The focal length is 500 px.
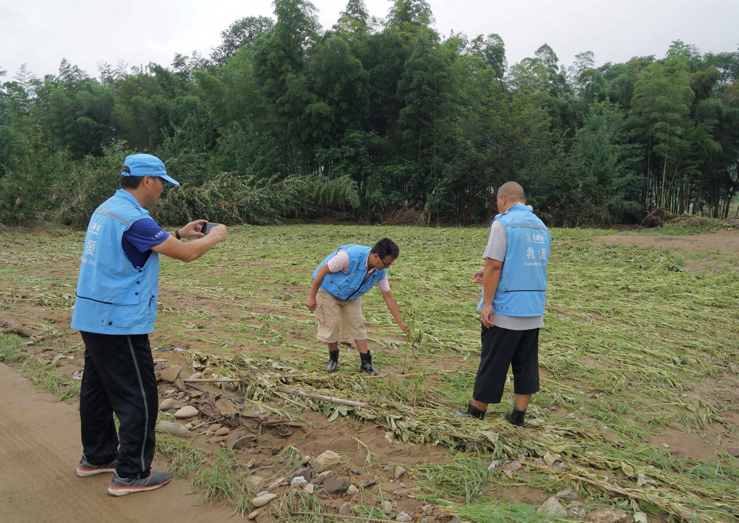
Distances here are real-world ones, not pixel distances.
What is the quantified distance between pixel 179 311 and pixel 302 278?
8.44 feet

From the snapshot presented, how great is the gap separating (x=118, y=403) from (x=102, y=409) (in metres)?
0.22

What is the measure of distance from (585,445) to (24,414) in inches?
141

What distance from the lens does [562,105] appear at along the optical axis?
1029 inches

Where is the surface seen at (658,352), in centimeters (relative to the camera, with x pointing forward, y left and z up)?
(510, -293, -92)

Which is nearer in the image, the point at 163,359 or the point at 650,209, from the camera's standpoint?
the point at 163,359

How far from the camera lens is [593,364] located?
475cm

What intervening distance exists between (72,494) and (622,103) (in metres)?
27.5

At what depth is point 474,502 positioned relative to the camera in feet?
8.04

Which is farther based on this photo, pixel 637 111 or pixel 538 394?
pixel 637 111

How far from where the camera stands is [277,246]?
39.3 ft

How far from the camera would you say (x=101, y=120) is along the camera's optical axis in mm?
26000

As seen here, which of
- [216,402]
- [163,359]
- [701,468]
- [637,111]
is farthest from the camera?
[637,111]

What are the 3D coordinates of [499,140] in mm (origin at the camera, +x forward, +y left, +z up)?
(19781, -5131, 4759)

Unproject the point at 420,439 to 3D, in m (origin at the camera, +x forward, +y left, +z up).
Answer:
(3.06, -0.31, -1.08)

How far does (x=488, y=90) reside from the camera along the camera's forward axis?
22.4 metres

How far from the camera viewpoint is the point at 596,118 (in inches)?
873

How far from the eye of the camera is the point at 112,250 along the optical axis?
8.00ft

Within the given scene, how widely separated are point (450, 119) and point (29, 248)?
609 inches

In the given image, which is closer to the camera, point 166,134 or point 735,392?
point 735,392

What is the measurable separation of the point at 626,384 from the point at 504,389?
1147 mm

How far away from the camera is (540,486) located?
2566 millimetres

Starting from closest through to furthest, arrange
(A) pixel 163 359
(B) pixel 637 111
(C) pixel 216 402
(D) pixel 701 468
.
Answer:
1. (D) pixel 701 468
2. (C) pixel 216 402
3. (A) pixel 163 359
4. (B) pixel 637 111
